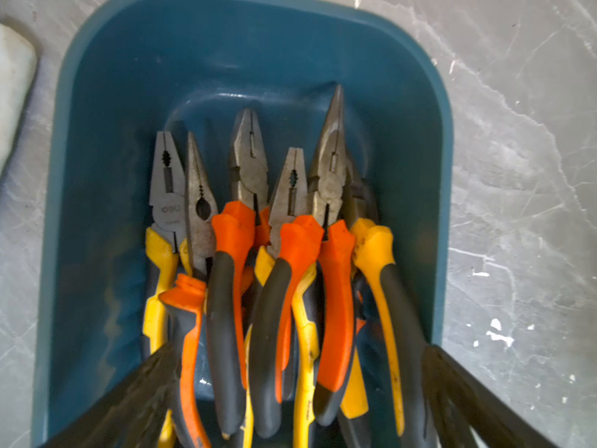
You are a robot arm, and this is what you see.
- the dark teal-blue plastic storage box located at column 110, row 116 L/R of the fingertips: Left
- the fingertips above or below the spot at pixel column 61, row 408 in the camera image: Above
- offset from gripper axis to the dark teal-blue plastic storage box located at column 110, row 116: Left 8.4 cm; up 7.5 cm
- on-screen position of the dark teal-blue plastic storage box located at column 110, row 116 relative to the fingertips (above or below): Above
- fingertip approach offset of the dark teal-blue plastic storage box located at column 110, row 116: 5.7 cm
